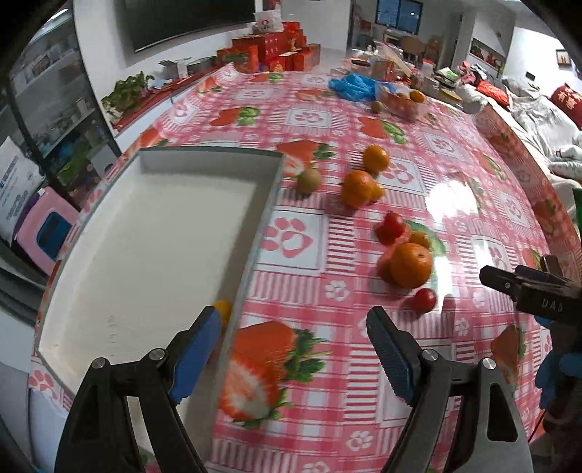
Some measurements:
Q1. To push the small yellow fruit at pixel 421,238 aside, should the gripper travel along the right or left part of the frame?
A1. Right

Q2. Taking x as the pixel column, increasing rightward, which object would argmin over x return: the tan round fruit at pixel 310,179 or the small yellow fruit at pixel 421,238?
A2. The tan round fruit

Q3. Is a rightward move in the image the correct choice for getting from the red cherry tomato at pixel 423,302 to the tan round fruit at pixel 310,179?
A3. No

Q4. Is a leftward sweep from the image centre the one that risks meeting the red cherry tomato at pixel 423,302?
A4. No

